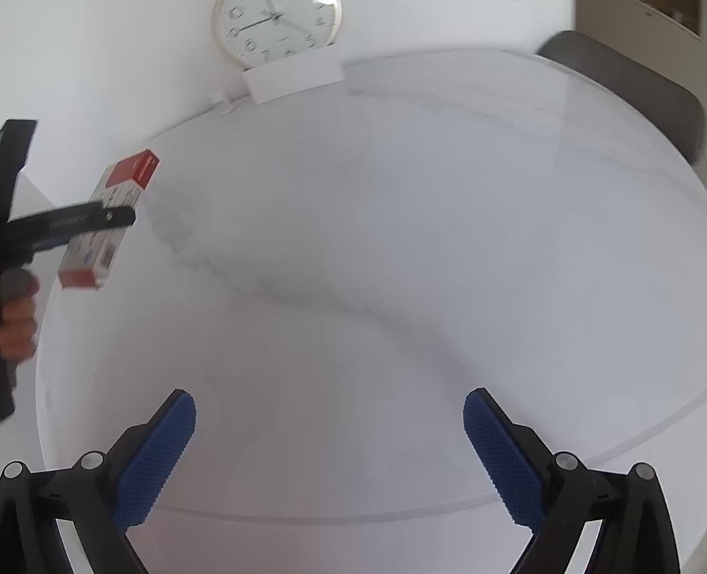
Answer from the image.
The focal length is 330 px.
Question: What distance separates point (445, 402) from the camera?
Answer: Around 9.7 inches.

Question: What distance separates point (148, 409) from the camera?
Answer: Around 11.5 inches.

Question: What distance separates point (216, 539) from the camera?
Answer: Around 8.4 inches.

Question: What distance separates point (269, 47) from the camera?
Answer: Around 20.5 inches.

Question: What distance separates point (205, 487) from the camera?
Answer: Around 9.5 inches.

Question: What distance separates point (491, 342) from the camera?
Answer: Around 10.4 inches.

